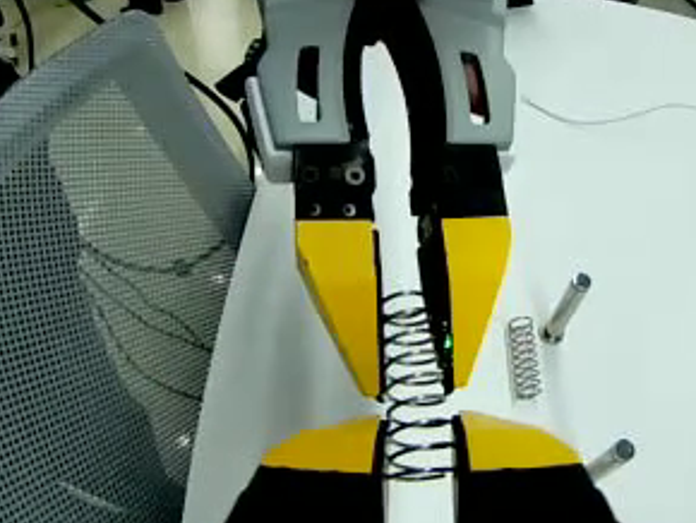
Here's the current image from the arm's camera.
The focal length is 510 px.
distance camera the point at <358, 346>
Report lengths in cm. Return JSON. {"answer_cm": 13.4}
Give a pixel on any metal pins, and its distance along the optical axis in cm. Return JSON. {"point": [565, 303], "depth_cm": 27.1}
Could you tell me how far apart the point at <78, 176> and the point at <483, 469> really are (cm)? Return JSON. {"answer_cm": 26.6}
